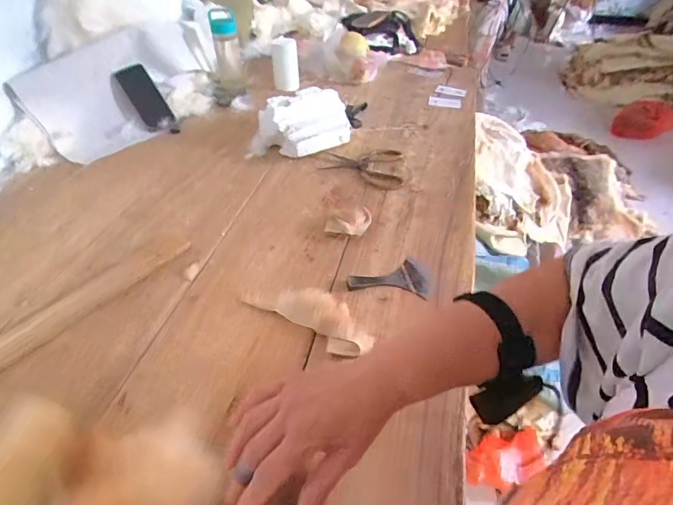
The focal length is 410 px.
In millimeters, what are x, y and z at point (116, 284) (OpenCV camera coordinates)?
(-331, 48, 622)

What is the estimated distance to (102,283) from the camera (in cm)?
62.5

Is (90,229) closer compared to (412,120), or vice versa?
(90,229)

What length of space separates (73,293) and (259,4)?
3.760 ft

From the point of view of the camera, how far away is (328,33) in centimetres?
132.1

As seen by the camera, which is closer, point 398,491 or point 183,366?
point 398,491

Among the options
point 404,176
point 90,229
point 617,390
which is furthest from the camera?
point 404,176

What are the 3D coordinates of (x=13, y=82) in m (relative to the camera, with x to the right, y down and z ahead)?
(-0.646, -0.340, 0.828)

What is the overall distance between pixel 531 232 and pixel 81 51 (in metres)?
1.377

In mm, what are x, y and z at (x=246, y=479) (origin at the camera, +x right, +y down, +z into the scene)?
(-74, 187, 342)

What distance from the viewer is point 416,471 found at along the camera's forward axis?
0.430 meters

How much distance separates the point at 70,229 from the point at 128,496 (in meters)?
0.474

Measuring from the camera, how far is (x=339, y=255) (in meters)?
0.671

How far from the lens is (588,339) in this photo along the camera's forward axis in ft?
1.110

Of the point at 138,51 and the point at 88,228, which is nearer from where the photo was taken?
the point at 88,228

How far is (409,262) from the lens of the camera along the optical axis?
660 millimetres

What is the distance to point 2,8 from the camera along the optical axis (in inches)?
31.07

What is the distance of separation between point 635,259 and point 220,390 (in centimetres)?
43.6

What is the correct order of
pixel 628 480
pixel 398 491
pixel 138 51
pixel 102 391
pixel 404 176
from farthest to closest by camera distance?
pixel 138 51
pixel 404 176
pixel 102 391
pixel 398 491
pixel 628 480

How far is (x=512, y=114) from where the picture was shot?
2.512 meters

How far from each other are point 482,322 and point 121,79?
0.959 metres

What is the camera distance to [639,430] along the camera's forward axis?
0.718ft

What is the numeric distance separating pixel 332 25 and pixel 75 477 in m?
1.294
